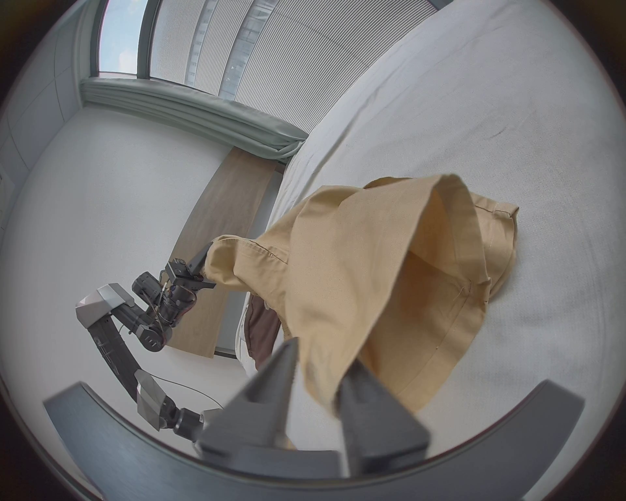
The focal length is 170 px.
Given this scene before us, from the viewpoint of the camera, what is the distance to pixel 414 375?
124 millimetres

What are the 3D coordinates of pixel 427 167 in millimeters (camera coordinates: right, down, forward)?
(155, -112, 186)

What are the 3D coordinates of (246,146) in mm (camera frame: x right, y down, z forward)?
(-506, -788, 1106)

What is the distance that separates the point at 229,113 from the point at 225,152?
315mm

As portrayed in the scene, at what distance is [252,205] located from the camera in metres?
1.108

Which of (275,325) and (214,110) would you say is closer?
(275,325)

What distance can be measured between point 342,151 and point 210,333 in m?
1.030

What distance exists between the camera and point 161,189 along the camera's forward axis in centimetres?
85.5

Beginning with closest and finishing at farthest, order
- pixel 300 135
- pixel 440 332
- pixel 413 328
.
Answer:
pixel 440 332 → pixel 413 328 → pixel 300 135

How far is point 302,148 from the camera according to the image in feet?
3.459

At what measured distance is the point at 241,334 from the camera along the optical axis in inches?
24.08

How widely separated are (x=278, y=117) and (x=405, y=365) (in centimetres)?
147.7

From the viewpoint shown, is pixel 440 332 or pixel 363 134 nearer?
pixel 440 332

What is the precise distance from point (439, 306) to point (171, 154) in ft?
5.364

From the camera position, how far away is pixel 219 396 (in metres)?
0.645

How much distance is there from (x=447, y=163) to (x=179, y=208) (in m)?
1.272

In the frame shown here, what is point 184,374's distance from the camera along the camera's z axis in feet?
2.055

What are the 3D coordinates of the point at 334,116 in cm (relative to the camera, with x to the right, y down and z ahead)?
(10.7, -66.5, 70.1)

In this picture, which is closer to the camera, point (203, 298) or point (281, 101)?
point (203, 298)

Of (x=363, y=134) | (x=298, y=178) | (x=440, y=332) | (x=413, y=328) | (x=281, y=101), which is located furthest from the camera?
(x=281, y=101)

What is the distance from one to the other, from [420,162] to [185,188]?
129.7 cm

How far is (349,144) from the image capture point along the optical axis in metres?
0.430

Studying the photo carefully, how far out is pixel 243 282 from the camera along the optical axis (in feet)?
0.864
